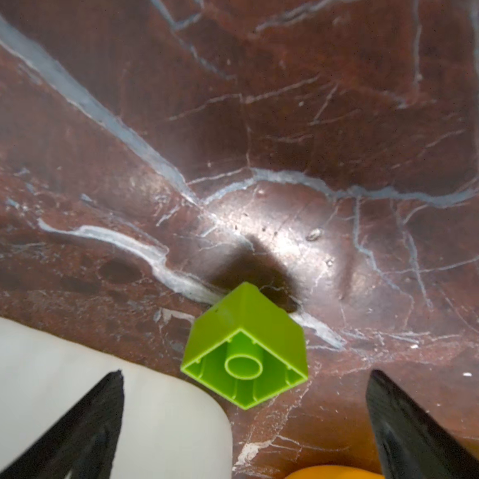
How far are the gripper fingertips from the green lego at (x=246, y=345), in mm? 15
